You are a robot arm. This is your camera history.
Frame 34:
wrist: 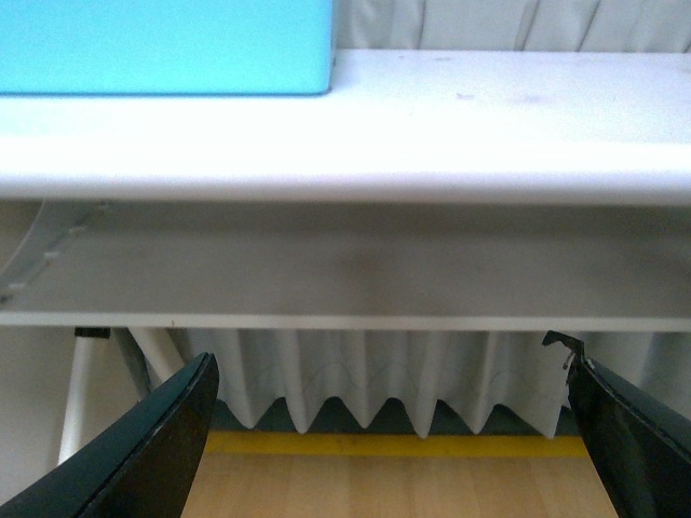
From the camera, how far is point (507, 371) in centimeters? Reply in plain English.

The camera sees point (507, 371) at a depth of 83.2 centimetres.

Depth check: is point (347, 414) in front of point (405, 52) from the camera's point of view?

No

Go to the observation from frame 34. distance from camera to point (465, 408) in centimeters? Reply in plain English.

In camera coordinates, point (465, 408) has a depth of 85.6 centimetres.

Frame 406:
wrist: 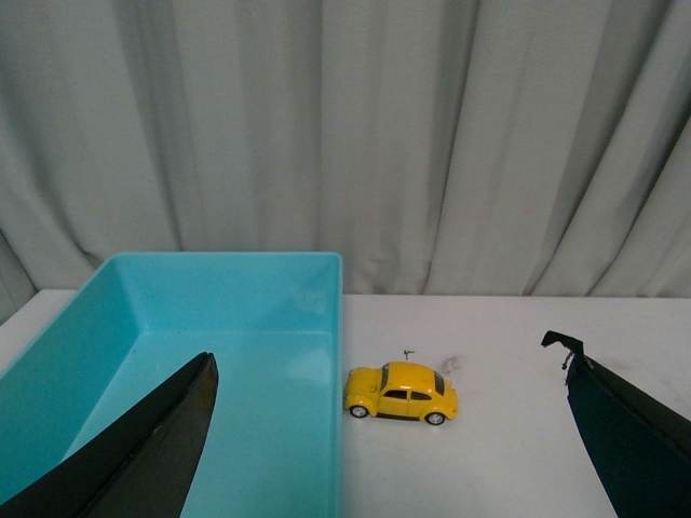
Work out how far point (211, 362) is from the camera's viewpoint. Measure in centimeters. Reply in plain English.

In this image, the depth of point (211, 362) is roughly 9.7 centimetres.

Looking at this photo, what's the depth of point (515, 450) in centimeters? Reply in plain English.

The distance between the camera and point (515, 450) comes out to 37.6 centimetres.

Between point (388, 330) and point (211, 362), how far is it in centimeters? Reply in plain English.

Taking depth into account, point (211, 362) and point (388, 330) are 42.1 centimetres apart.

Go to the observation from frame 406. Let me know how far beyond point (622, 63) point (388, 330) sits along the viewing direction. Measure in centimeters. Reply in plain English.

The depth of point (388, 330) exceeds that of point (622, 63) by 10.6 centimetres.

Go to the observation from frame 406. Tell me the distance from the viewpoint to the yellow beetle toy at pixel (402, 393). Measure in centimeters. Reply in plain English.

The depth of the yellow beetle toy at pixel (402, 393) is 38.1 centimetres.

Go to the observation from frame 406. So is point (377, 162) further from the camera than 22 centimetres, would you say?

Yes

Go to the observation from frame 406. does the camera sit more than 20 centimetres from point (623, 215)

Yes

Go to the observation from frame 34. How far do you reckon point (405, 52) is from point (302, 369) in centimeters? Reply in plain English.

As the crow flies, point (405, 52) to point (302, 369) is 56.9 centimetres.

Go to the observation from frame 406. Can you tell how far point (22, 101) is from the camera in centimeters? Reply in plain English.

Point (22, 101) appears at a camera distance of 41.6 centimetres.

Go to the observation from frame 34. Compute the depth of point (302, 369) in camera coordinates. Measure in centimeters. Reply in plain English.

The distance between the lens and point (302, 369) is 82.3 centimetres.

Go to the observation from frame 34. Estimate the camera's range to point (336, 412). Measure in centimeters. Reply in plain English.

The distance between the camera and point (336, 412) comes out to 87.7 centimetres.

